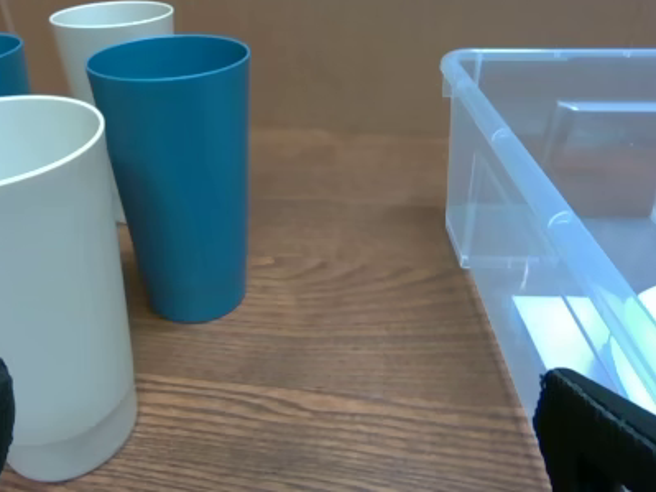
To line the gripper up with the blue cup at (170, 79), it should move 0.052 m to the left and 0.011 m up.
The off-center distance of the white cup at (20, 269) from the gripper centerline is 0.091 m to the left.
Seen from the wrist camera, the container at (627, 186) is offset from the fingertips by 0.275 m to the right.
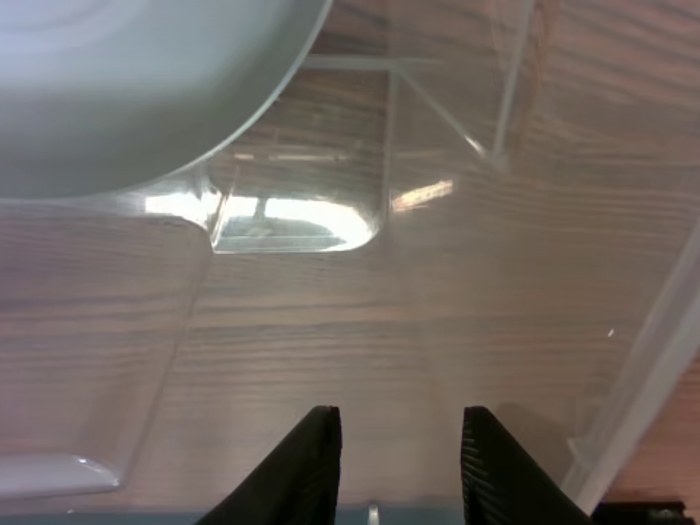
To line the gripper up with the plate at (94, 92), it should move 0.092 m to the left and 0.058 m up.
